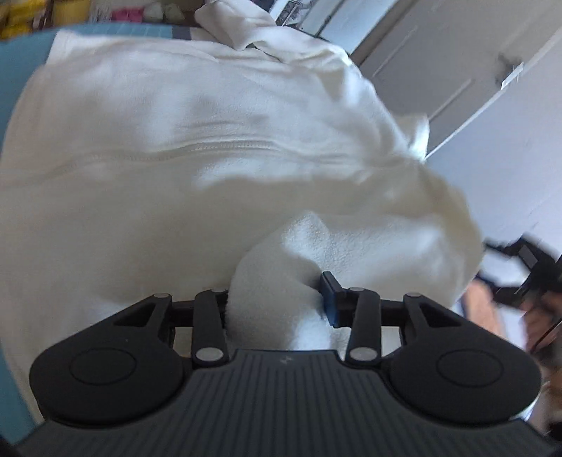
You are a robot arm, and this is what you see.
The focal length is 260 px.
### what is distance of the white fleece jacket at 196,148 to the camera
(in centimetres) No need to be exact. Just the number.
20

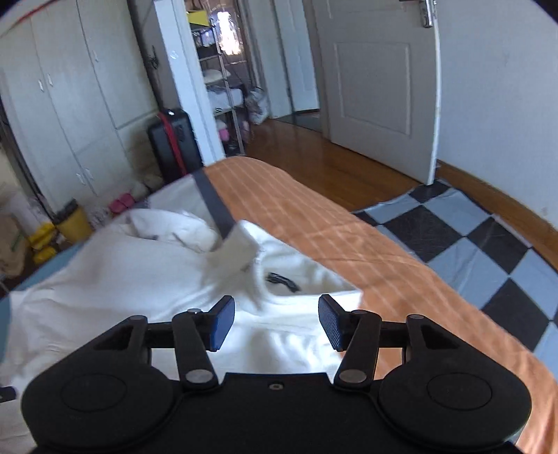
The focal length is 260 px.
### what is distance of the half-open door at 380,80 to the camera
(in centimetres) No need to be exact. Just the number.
106

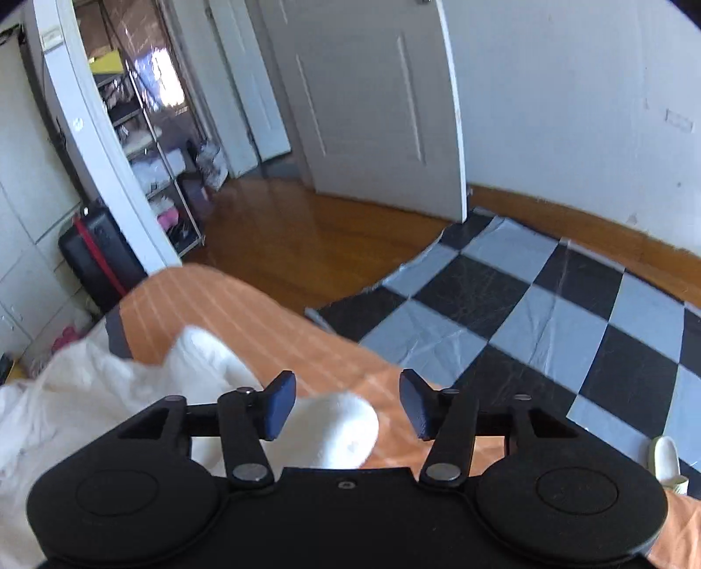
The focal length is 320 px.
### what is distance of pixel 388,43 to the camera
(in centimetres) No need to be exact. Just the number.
81

